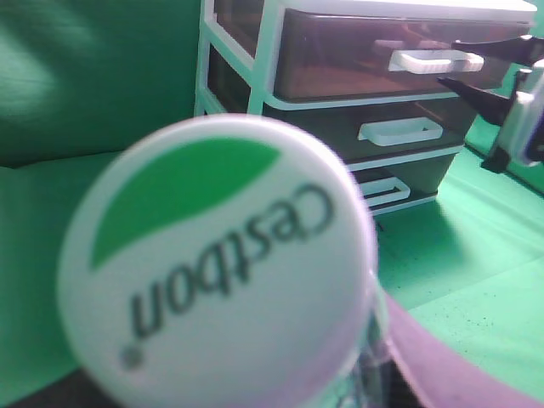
how far the cabinet @ 263,64 from the handle @ 435,60
Options: 0.171 m | 0.340 m | 0.043 m | 0.086 m
0.171 m
What's the spatial distance between the top drawer @ 340,52 and pixel 28,22?
Options: 0.154 m | 0.353 m | 0.233 m
0.353 m
Depth difference? pixel 28,22 vs. the top drawer @ 340,52.
Options: 0.082 m | 0.117 m
0.082 m
